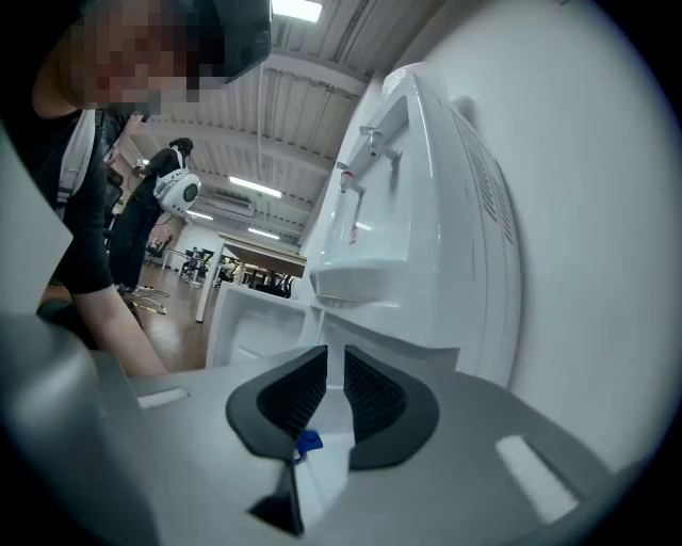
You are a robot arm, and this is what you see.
Prompt: Give the depth of the spot at (x=432, y=202) relative to the camera.
Response: 10.0 centimetres

Prompt: Distance of the spot at (x=391, y=129) from the lens?
Response: 23.8 centimetres

Prompt: The spot at (x=238, y=290) — depth?
Response: 38.4 centimetres

Prompt: Measure the spot at (x=288, y=373) to the spot at (x=432, y=202), straight line.
Response: 13.6 centimetres

Prompt: Depth of the spot at (x=443, y=229) from the viewer?
Response: 9.4 centimetres

Prompt: The spot at (x=225, y=132) and the spot at (x=263, y=224): how much farther off is the second one?
Response: 237.1 centimetres

Prompt: How far does the spot at (x=391, y=129) sit from the spot at (x=225, y=132)?
Response: 367.6 centimetres

Prompt: Compute the depth of the spot at (x=288, y=373) in camera coordinates.
Response: 6.5 centimetres

